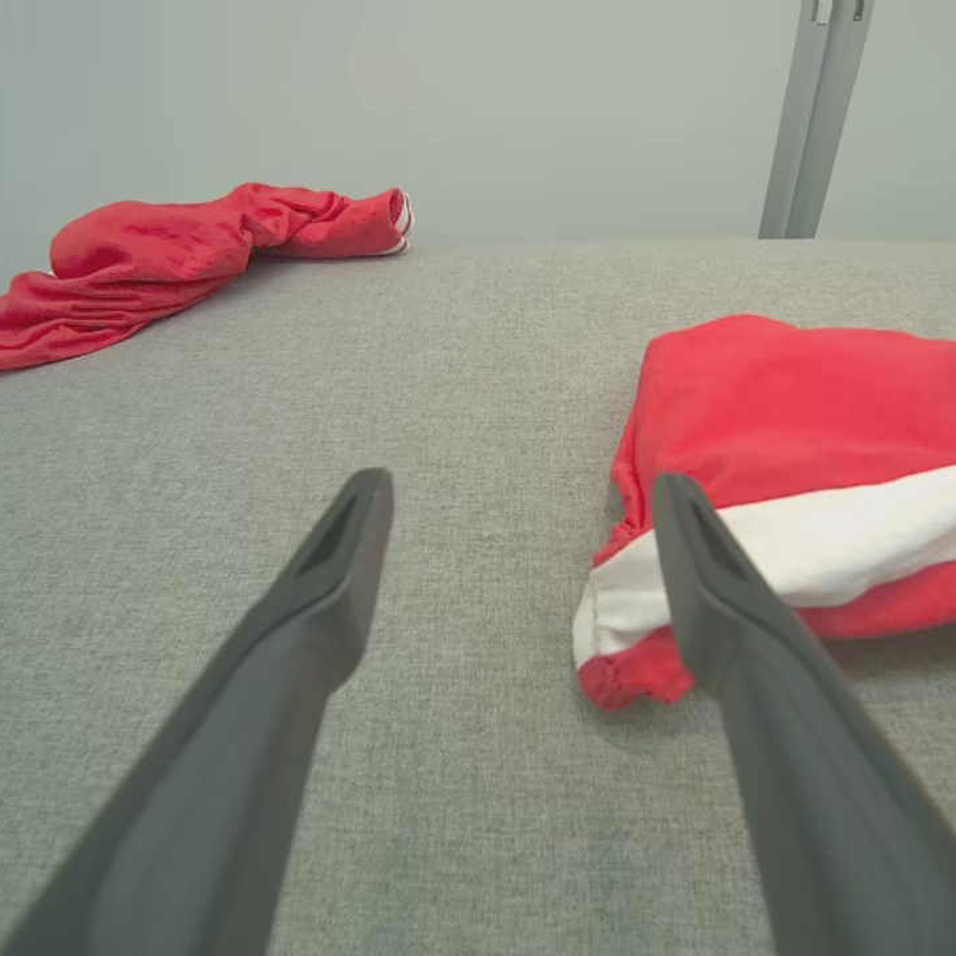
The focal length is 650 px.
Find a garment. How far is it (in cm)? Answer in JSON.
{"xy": [146, 256], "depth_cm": 34.3}
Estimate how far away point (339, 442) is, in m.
0.263
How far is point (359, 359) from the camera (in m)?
0.312
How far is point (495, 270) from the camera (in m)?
0.399
